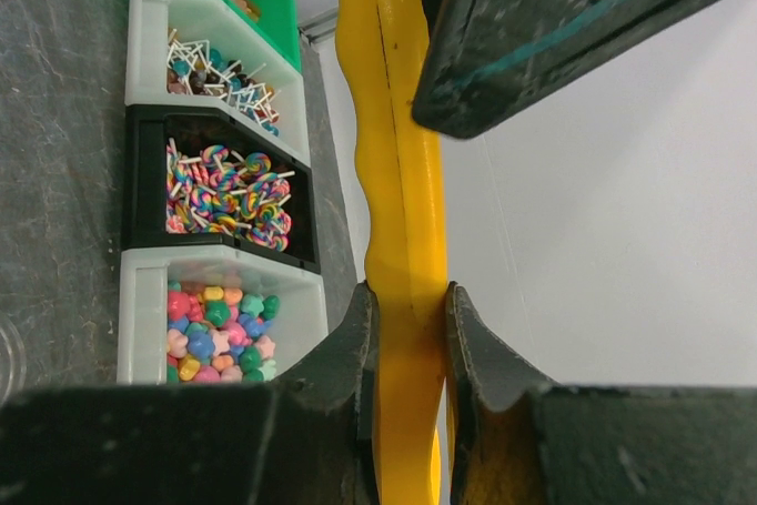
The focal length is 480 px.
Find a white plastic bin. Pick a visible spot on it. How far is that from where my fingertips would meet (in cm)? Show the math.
Where the fingertips would meet: pixel (418, 294), depth: about 15.0 cm
White plastic bin: pixel (192, 11), depth: about 43.1 cm
Ahead = object depth - fingertip depth = 43.1 - 15.0 = 28.1 cm
Right of the fingertips: about -20.8 cm
Down from the fingertips: about -22.4 cm
Total distance = sqrt(ahead^2 + right^2 + down^2) = sqrt(28.1^2 + (-20.8)^2 + (-22.4)^2) = 41.5 cm
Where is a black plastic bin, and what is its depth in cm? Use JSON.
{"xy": [202, 127], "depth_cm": 40.4}
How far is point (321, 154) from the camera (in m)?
0.734
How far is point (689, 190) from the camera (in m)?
0.643
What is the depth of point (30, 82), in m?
0.332
